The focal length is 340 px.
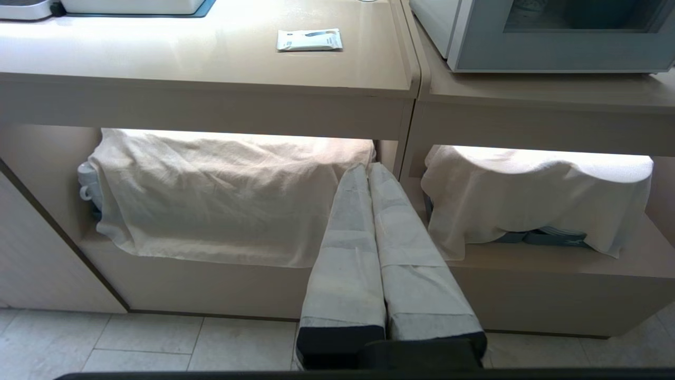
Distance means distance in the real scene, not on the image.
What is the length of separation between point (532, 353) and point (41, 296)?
162.3 centimetres

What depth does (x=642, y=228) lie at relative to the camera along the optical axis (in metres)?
1.006

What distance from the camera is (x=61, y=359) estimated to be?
109.5 centimetres

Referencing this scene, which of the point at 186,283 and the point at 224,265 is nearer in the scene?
the point at 224,265

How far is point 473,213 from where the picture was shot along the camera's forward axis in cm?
87.3

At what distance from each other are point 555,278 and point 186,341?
114.3 centimetres

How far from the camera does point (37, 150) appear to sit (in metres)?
0.776

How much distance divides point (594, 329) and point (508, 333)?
0.263 m

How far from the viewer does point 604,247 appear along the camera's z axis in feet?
2.842

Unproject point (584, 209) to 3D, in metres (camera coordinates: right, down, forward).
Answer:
(0.610, 0.036, 0.846)

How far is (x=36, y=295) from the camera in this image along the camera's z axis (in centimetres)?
110.7

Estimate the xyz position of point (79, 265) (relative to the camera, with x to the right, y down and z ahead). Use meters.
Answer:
(-0.725, 0.200, 0.962)

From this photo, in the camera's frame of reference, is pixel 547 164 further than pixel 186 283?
No

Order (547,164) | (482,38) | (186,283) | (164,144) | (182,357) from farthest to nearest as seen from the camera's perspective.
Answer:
(182,357)
(186,283)
(164,144)
(547,164)
(482,38)

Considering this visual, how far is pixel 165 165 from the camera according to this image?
2.910ft

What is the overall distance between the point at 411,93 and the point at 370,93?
0.064m

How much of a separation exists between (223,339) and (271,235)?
49.0 cm

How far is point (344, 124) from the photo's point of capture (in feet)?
1.973

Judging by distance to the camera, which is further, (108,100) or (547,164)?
(547,164)

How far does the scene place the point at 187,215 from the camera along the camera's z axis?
0.919 meters

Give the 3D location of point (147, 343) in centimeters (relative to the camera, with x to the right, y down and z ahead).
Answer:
(-62.8, 49.4, 113.3)

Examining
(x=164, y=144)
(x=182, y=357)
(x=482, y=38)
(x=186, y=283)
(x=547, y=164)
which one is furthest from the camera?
(x=182, y=357)

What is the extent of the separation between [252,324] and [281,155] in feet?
2.100
